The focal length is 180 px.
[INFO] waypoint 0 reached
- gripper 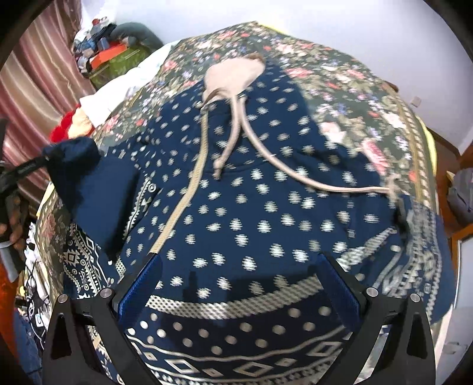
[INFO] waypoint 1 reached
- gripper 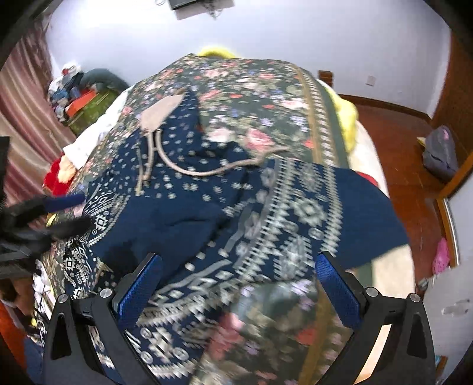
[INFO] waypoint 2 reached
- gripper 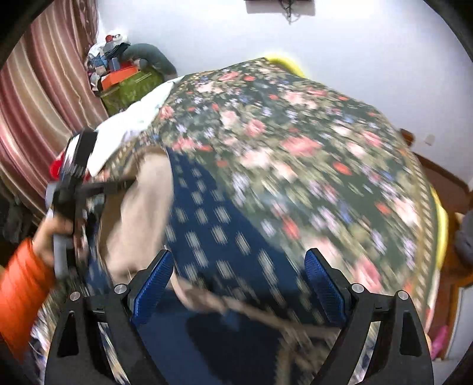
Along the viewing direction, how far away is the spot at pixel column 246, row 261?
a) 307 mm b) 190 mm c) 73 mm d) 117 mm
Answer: b) 190 mm
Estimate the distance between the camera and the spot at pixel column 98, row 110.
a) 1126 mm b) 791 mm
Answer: a) 1126 mm
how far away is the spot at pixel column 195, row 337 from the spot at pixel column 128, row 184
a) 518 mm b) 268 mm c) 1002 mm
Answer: b) 268 mm
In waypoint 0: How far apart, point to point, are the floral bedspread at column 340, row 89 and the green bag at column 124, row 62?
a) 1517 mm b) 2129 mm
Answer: a) 1517 mm
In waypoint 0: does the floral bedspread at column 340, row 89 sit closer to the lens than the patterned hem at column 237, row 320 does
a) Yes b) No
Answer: b) No
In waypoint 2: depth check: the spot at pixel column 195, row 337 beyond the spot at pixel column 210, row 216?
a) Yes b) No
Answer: b) No
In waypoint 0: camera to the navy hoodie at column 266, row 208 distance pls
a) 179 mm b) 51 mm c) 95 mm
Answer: a) 179 mm
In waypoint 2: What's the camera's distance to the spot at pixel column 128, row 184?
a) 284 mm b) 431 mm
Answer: a) 284 mm
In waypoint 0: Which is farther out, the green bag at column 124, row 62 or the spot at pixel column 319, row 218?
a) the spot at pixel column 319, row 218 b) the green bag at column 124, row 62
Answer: b) the green bag at column 124, row 62
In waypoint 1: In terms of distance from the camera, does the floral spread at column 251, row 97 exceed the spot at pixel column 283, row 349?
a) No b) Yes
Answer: b) Yes
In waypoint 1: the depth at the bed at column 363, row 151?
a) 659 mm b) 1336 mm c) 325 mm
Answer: c) 325 mm
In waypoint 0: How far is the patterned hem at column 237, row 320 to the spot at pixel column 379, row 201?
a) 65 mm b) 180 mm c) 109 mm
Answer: b) 180 mm
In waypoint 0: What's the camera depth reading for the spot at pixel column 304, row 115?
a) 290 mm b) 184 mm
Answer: b) 184 mm
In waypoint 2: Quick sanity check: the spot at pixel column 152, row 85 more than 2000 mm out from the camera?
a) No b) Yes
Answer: a) No
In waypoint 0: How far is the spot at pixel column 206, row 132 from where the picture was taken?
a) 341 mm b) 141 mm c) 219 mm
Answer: c) 219 mm
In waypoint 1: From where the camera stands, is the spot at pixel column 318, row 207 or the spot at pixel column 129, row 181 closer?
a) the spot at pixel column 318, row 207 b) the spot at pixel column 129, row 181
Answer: a) the spot at pixel column 318, row 207
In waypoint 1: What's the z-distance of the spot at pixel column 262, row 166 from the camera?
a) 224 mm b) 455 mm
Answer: a) 224 mm
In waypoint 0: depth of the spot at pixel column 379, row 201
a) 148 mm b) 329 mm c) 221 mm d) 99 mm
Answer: a) 148 mm
